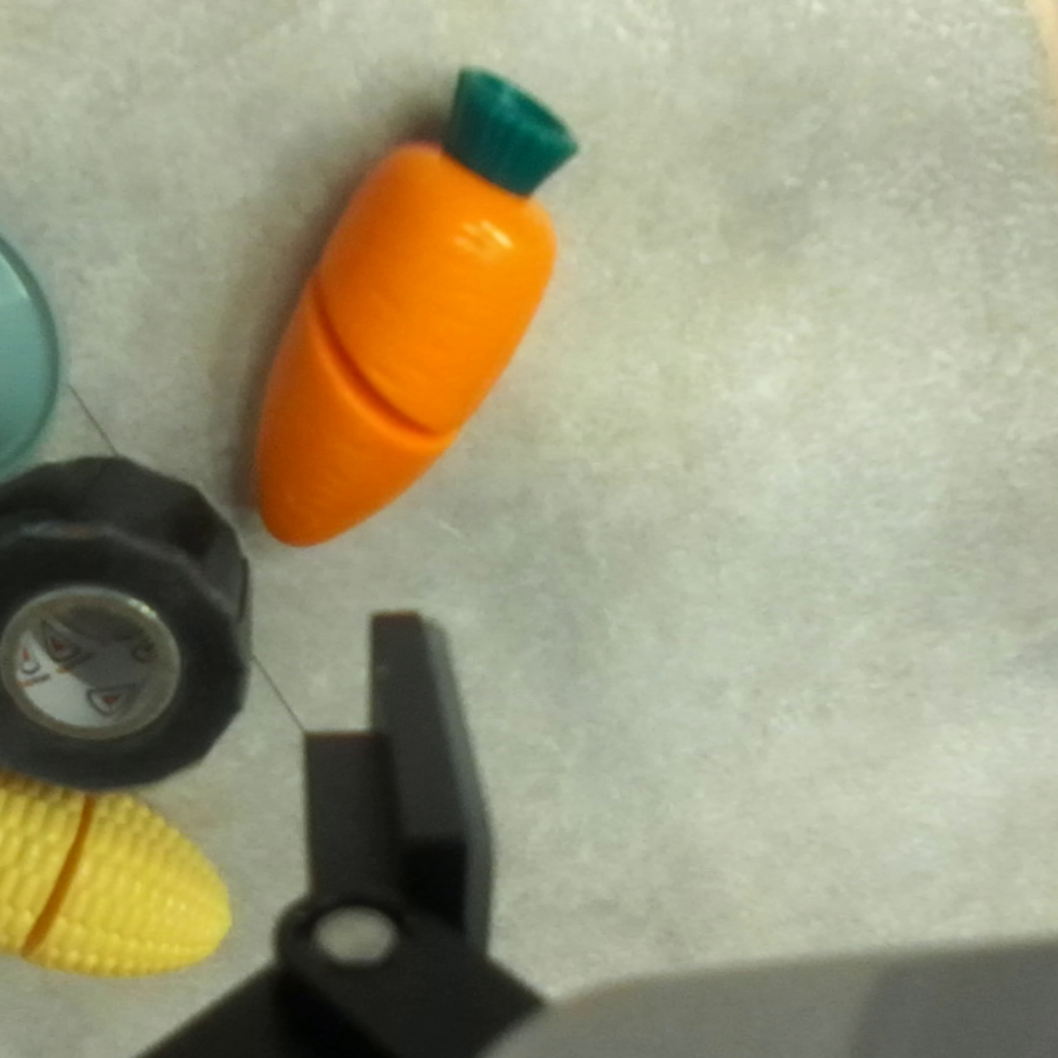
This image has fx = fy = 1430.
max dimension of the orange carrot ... 8.0 centimeters
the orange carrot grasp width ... 3.4 centimeters
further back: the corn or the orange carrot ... the corn
